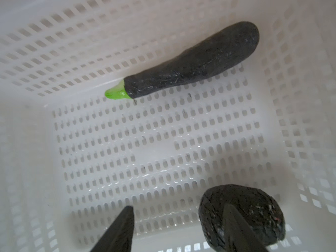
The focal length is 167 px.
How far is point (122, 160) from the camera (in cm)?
21.2
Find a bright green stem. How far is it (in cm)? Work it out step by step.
Location: (118, 92)
Edges: (106, 97), (125, 89)
Span in pixels = √((125 - 106)² + (97 - 89)²) = 21 px
Physical span ≈ 2.2 cm
Distance from the camera = focal length × physical span / span in pixels = 167 × 2.2 / 21 = 17.5 cm
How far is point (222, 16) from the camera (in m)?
0.16
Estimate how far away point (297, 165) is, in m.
0.17
